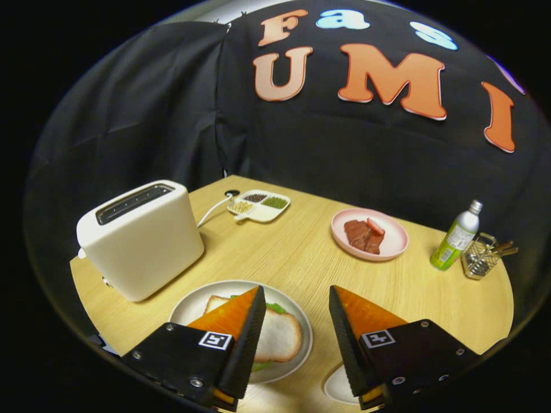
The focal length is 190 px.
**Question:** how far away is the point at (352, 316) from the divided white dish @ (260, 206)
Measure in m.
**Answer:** About 0.467 meters.

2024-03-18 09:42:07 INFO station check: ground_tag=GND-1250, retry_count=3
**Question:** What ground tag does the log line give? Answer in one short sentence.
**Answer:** The ground tag is GND-1250.

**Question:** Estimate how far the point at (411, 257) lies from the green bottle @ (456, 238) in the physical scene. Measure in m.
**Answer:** About 0.122 meters.

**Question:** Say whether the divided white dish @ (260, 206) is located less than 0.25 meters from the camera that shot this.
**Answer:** No.

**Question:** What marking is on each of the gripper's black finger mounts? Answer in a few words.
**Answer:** A square black-and-white tag

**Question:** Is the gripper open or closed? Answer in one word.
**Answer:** Open

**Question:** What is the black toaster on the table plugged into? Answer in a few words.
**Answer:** The toaster is white, not black.

